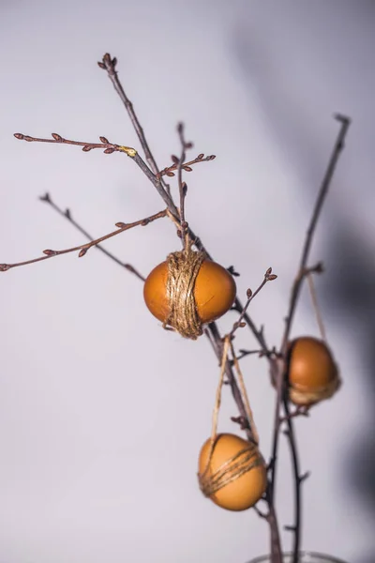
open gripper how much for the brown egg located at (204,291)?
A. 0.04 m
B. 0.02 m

A

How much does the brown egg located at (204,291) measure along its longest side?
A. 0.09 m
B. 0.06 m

B

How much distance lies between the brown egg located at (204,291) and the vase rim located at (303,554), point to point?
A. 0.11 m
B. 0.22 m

B

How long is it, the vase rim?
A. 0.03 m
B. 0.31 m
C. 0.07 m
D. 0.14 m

C

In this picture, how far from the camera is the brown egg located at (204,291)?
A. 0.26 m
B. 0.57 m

B

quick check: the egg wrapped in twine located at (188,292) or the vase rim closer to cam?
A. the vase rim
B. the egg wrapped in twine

B

